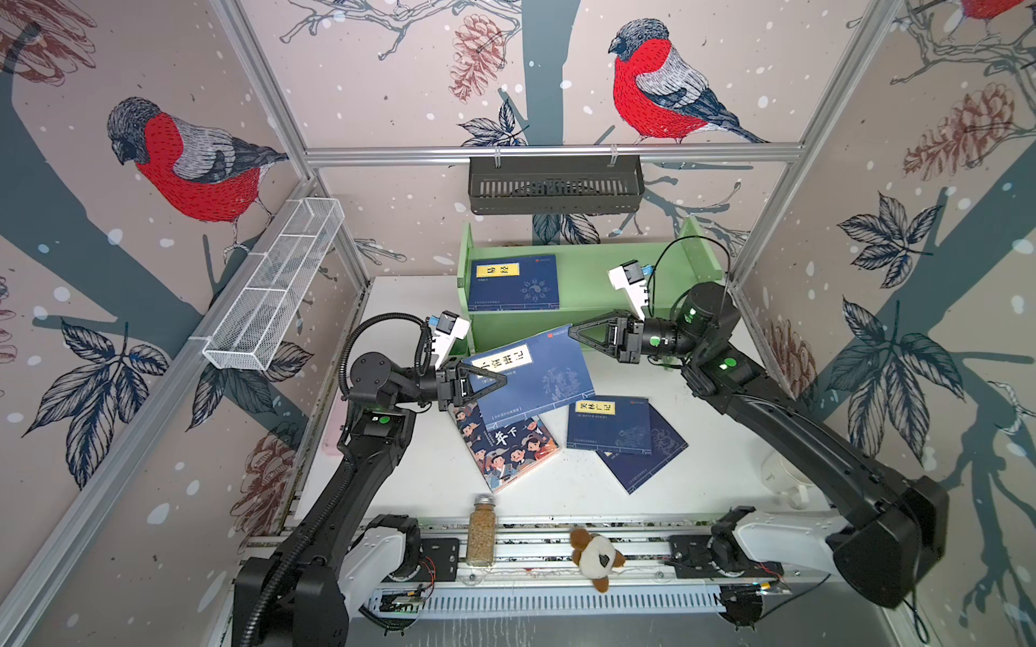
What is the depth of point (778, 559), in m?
0.574
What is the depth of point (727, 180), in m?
1.022
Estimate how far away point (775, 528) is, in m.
0.573
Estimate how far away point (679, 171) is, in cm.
101.4
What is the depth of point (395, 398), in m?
0.580
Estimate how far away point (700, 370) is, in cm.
54.9
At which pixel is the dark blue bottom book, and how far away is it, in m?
(632, 469), 0.845 m
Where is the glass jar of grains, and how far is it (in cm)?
(482, 527), 74.0 cm
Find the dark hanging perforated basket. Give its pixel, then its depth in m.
(518, 184), 1.077 m
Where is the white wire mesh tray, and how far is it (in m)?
(272, 301), 0.763 m
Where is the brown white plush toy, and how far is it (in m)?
(590, 551), 0.732 m
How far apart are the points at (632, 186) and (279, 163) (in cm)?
81.7
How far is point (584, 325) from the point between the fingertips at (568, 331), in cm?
2.7
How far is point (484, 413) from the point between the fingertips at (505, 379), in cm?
6.3
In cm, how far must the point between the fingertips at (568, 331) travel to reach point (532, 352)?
6.5
